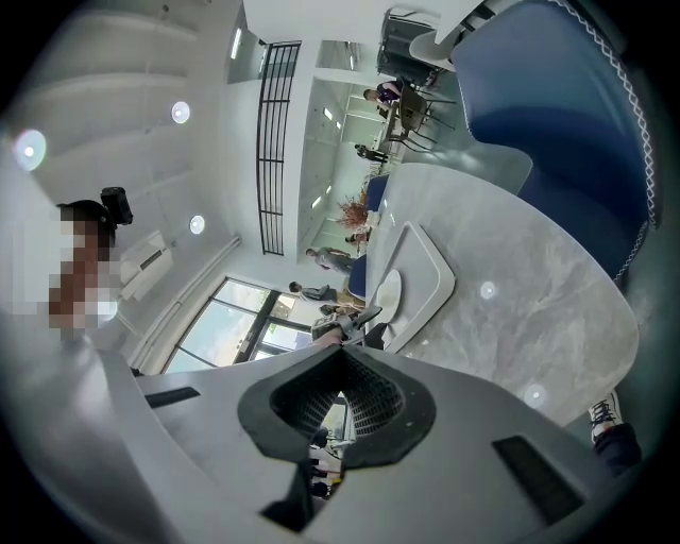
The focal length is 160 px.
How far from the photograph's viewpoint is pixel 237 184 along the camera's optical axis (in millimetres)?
3745

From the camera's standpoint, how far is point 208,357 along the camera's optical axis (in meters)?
2.75

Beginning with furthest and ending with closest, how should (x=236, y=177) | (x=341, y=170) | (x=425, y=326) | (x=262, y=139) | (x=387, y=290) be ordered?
(x=341, y=170)
(x=236, y=177)
(x=262, y=139)
(x=387, y=290)
(x=425, y=326)

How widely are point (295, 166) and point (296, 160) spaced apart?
132 mm

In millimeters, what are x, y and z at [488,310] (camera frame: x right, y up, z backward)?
(174, -52, -148)

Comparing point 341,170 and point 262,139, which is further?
point 341,170

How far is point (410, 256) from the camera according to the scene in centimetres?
37.5

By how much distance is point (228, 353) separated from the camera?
296.5 centimetres

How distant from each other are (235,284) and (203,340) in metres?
1.85

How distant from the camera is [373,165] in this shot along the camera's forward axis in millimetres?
5309

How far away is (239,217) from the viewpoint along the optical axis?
173.11 inches

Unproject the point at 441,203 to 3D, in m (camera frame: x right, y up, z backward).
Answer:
(0.210, 0.133, -0.292)

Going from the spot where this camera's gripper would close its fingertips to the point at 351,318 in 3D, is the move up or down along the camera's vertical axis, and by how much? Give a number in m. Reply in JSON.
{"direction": "down", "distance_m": 0.073}

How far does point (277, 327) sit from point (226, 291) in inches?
76.80

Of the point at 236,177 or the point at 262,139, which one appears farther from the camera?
the point at 236,177

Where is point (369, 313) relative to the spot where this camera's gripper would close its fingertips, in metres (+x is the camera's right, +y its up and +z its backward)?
(0.079, -0.069, -0.295)

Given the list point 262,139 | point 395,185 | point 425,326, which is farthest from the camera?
point 262,139

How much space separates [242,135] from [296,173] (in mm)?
1761

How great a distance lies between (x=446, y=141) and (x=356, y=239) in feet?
16.77

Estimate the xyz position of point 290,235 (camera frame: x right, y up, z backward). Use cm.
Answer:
(-155.5, 96.7, -474.9)

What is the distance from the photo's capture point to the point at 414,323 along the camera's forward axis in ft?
0.88

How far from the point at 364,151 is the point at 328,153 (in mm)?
1269

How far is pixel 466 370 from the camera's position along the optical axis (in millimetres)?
149

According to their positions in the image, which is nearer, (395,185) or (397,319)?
(397,319)

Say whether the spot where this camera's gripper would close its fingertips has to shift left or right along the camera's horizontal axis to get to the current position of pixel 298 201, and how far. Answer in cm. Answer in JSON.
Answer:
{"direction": "left", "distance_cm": 115.6}

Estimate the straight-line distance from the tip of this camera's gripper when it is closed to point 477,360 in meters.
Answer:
0.18

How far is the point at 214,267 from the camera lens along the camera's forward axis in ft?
13.38
